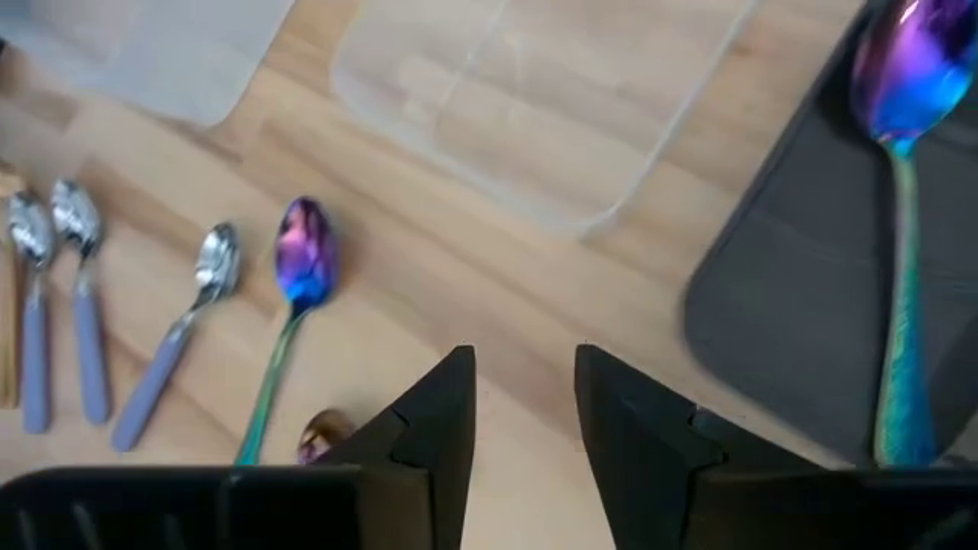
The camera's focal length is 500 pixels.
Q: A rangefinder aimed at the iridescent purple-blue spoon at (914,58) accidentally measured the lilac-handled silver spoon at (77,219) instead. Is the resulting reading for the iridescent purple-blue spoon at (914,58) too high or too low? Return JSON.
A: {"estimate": "too high"}
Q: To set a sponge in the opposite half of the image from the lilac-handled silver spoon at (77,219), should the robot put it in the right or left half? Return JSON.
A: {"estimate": "right"}
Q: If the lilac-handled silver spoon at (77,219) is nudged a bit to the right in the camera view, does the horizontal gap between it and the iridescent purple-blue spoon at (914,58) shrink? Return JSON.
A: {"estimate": "yes"}
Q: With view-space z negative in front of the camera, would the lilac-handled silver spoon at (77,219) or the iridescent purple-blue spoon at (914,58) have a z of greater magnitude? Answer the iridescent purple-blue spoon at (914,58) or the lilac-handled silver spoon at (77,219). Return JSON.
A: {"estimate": "the lilac-handled silver spoon"}
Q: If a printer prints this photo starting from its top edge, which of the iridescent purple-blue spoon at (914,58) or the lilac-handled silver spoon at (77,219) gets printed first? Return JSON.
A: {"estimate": "the iridescent purple-blue spoon"}
